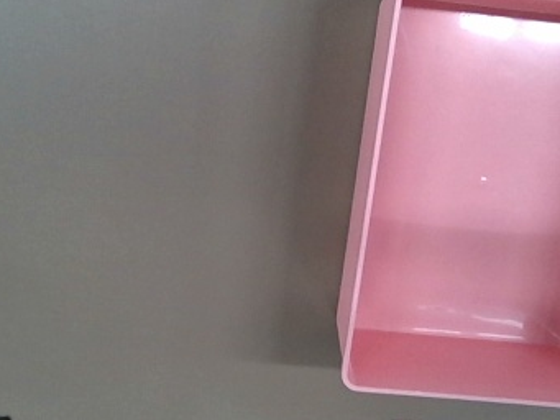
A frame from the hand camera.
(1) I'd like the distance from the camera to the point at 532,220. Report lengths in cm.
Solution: 58.5
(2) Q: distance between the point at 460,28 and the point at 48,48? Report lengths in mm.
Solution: 348
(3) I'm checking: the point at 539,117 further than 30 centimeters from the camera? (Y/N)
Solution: Y
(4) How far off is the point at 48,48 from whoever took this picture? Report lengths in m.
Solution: 0.524
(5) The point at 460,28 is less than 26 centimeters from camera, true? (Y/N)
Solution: N
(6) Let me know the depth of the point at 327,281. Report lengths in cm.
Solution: 58.8
